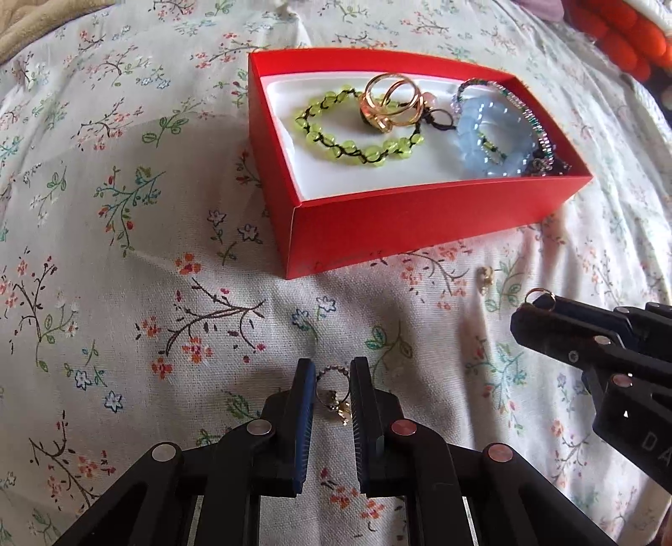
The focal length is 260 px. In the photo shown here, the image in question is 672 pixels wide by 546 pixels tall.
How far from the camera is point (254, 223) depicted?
14.1cm

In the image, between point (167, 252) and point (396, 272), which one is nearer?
point (167, 252)

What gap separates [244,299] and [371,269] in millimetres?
60

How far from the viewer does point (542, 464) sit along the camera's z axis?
0.123 metres

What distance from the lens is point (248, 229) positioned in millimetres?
139

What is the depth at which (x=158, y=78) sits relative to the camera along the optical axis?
0.527 ft

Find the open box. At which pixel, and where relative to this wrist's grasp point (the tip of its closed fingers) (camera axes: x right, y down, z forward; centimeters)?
(420, 219), offset (3.4, -6.0, -1.2)

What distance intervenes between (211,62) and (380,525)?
30.1 centimetres

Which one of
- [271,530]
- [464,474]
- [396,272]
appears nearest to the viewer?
[464,474]

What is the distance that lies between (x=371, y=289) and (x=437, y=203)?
52 millimetres

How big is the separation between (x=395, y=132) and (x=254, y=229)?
0.081 m

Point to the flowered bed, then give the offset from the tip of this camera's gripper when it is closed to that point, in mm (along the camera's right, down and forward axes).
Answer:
(125, 294), offset (-96, -30, -14)

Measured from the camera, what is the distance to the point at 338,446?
4.65 inches

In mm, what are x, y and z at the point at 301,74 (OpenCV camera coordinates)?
(-17, -104, 127)

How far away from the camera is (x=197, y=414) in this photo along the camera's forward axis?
0.355ft

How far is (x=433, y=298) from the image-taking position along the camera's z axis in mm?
146

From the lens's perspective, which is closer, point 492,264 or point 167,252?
point 167,252

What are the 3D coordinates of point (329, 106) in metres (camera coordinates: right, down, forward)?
(-0.003, -0.083, 0.128)

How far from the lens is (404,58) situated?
0.134 meters

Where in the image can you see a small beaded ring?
(331, 388)
